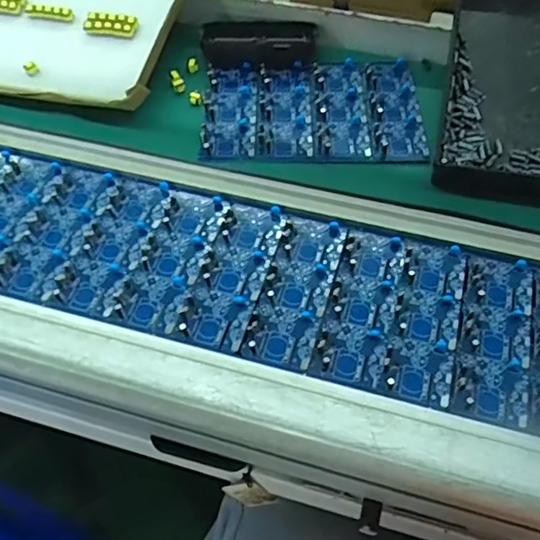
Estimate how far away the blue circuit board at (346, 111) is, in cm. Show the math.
Edge pixels: (341, 63), (343, 160)
True size ≈ 8.9 cm
Size in the image = √((343 − 341)² + (160 − 63)²) = 97 px
Focal length ≈ 570 px
Distance = focal length × true size / size in the image = 570 × 8.9 / 97 = 52.3 cm
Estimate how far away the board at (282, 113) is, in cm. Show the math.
Edge pixels: (287, 69), (287, 159)
True size ≈ 8.3 cm
Size in the image = 159 − 69 = 90 px
Distance = focal length × true size / size in the image = 570 × 8.3 / 90 = 52.6 cm
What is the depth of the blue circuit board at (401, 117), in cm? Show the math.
Edge pixels: (390, 63), (403, 162)
True size ≈ 9.3 cm
Size in the image = √((403 − 390)² + (162 − 63)²) = 100 px
Distance = focal length × true size / size in the image = 570 × 9.3 / 100 = 53.0 cm
